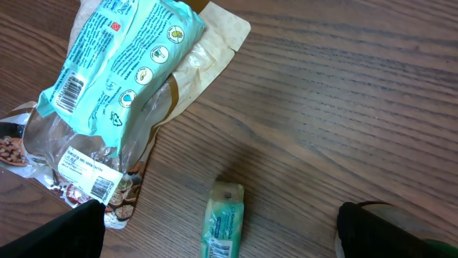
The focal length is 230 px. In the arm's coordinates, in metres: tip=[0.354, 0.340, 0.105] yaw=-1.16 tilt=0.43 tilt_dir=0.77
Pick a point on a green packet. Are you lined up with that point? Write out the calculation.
Green packet: pixel (223, 222)
Where the gripper would land: (247, 163)
Error right in the image: about -0.011 m
Error up in the image: about -0.031 m
Image right, in the arm's axes = (cos(yaw), sin(yaw)) = (cos(-1.16), sin(-1.16)) = (0.399, -0.917)
Image up, in the arm's axes = (-sin(yaw), cos(yaw)) = (0.917, 0.399)
Move = error right * image right + error up * image up = -0.011 * (0.399, -0.917) + (-0.031) * (0.917, 0.399) = (-0.033, -0.002) m
Target = tip + move = (0.354, 0.340) + (-0.033, -0.002) = (0.321, 0.338) m
Distance to move = sqrt((-0.033)^2 + (-0.002)^2) = 0.033 m
Lined up (within 0.02 m)? 0.033 >= 0.02, so no
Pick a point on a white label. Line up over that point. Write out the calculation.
White label: pixel (88, 174)
Where the gripper would land: (247, 163)
Error right in the image: about -0.129 m
Error up in the image: about -0.007 m
Image right, in the arm's axes = (cos(yaw), sin(yaw)) = (cos(-1.16), sin(-1.16)) = (0.399, -0.917)
Image up, in the arm's axes = (-sin(yaw), cos(yaw)) = (0.917, 0.399)
Move = error right * image right + error up * image up = -0.129 * (0.399, -0.917) + (-0.007) * (0.917, 0.399) = (-0.058, 0.116) m
Target = tip + move = (0.354, 0.340) + (-0.058, 0.116) = (0.296, 0.456) m
Distance to move = sqrt((-0.058)^2 + 0.116^2) = 0.130 m
Lined up to begin with (within 0.02 m)? 0.130 >= 0.02, so no
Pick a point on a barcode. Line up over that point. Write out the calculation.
Barcode: pixel (67, 97)
Where the gripper would land: (247, 163)
Error right in the image: about -0.124 m
Error up in the image: about 0.054 m
Image right, in the arm's axes = (cos(yaw), sin(yaw)) = (cos(-1.16), sin(-1.16)) = (0.399, -0.917)
Image up, in the arm's axes = (-sin(yaw), cos(yaw)) = (0.917, 0.399)
Move = error right * image right + error up * image up = -0.124 * (0.399, -0.917) + 0.054 * (0.917, 0.399) = (0.000, 0.135) m
Target = tip + move = (0.354, 0.340) + (0.000, 0.135) = (0.354, 0.475) m
Distance to move = sqrt(0.000^2 + 0.135^2) = 0.135 m
Lined up to begin with (within 0.02 m)? 0.135 >= 0.02, so no
